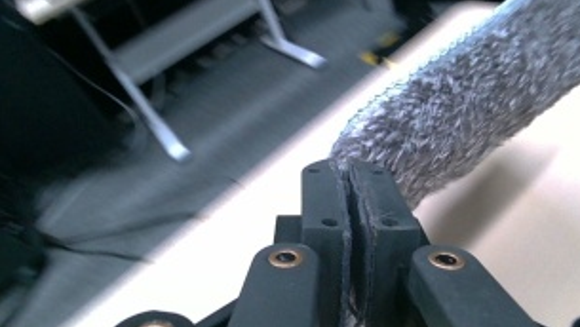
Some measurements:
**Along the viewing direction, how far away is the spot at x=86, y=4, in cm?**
Approx. 153.0 centimetres

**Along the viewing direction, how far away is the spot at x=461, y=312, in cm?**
Approx. 5.8 centimetres

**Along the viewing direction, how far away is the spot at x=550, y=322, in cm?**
Approx. 26.1 centimetres

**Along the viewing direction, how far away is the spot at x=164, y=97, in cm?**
Approx. 212.5 centimetres

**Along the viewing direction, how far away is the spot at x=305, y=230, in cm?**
Approx. 7.9 centimetres

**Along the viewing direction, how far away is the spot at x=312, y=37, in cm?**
Approx. 207.0 centimetres

